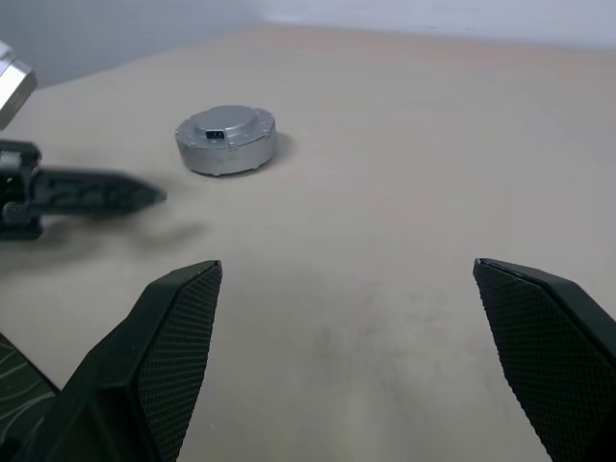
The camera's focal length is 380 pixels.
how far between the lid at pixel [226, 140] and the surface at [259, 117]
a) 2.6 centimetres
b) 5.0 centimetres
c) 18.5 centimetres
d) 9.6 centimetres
b
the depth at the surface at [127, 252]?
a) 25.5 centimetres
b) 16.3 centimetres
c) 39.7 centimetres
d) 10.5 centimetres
a
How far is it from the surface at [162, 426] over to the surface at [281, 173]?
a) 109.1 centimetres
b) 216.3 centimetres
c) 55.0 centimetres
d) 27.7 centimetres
d
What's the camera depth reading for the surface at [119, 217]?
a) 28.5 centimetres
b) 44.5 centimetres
a
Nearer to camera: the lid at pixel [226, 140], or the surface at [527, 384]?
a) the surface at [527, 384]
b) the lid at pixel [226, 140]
a
